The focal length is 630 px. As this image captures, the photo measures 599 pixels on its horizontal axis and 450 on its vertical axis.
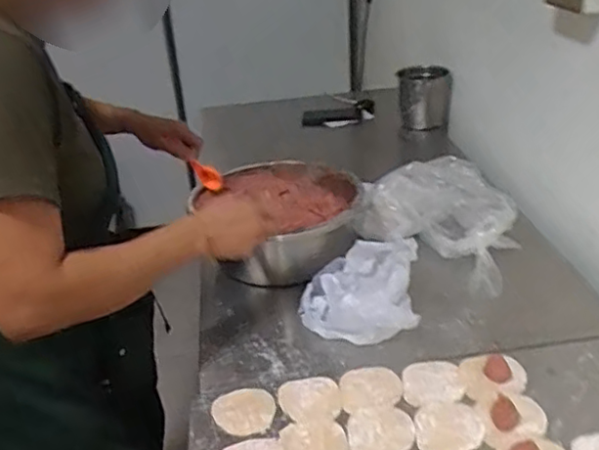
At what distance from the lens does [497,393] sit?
0.76 meters

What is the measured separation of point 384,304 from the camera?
2.884 ft

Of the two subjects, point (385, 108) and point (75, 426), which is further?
point (385, 108)

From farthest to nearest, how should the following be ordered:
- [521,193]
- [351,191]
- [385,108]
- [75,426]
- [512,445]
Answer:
[385,108] → [521,193] → [351,191] → [75,426] → [512,445]

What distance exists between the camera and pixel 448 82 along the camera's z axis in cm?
152.3

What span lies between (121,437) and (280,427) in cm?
24.0

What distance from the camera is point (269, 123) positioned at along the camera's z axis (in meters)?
1.62

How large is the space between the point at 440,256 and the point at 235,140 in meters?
0.74

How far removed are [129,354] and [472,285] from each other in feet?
1.69

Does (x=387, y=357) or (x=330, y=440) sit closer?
(x=330, y=440)

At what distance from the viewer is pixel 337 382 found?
0.81 meters

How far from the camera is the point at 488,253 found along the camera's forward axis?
3.350 ft

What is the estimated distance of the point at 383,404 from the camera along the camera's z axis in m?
0.77

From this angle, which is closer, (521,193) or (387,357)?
(387,357)

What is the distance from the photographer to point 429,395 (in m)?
0.78

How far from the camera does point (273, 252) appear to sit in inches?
38.05

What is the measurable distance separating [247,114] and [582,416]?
1.15 meters

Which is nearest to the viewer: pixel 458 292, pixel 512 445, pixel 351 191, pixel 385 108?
pixel 512 445

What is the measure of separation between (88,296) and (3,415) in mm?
256

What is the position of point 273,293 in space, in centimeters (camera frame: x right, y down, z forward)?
(-4.2, 10.9, 99.7)

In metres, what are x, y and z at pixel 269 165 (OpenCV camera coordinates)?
(-0.055, -0.107, 1.140)

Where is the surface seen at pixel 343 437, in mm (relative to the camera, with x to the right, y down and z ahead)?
(51, 248, 734)

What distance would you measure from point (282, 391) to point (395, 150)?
1.00 meters
